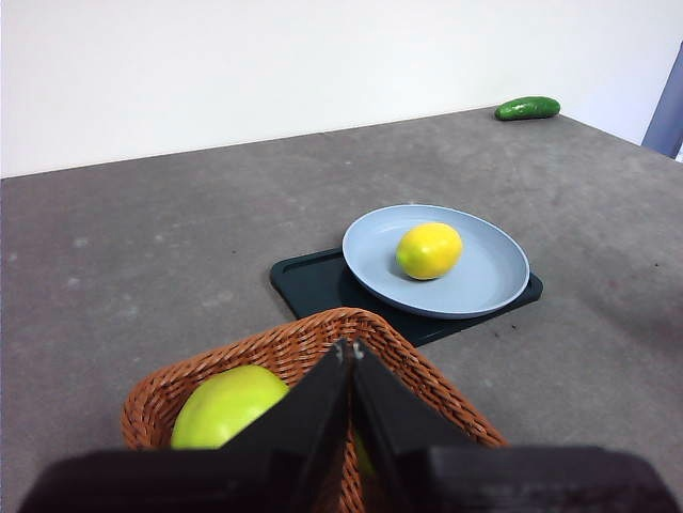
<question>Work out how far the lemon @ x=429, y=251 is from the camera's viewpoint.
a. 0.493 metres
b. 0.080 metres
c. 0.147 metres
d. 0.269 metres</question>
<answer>a.</answer>
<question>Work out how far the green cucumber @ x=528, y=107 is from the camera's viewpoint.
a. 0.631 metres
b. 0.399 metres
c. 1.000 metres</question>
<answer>c.</answer>
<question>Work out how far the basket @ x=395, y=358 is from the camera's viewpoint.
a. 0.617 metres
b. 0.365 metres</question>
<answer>b.</answer>
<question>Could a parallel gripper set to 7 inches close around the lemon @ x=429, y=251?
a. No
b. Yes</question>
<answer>b.</answer>
